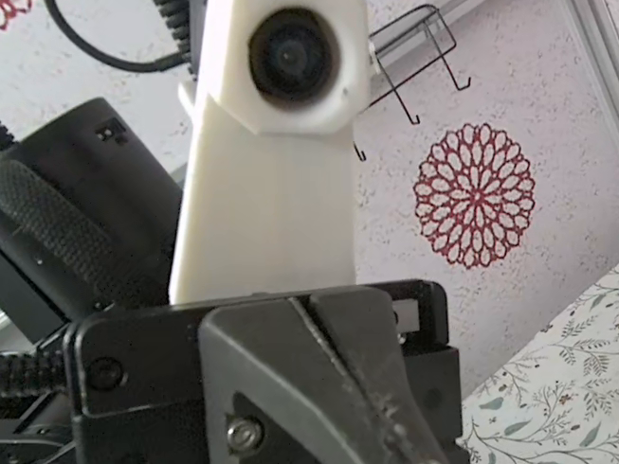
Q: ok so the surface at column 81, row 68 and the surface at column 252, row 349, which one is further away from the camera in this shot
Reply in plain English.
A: Between the surface at column 81, row 68 and the surface at column 252, row 349, the object deeper in the scene is the surface at column 81, row 68.
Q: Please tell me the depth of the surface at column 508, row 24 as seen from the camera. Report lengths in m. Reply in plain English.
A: Relative to the camera, the surface at column 508, row 24 sits at a depth of 0.764 metres.
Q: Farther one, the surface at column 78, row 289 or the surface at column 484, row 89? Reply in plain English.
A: Comparing how far the surface at column 78, row 289 and the surface at column 484, row 89 are from the camera, the farther is the surface at column 484, row 89.
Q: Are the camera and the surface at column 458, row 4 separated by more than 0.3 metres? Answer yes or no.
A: yes
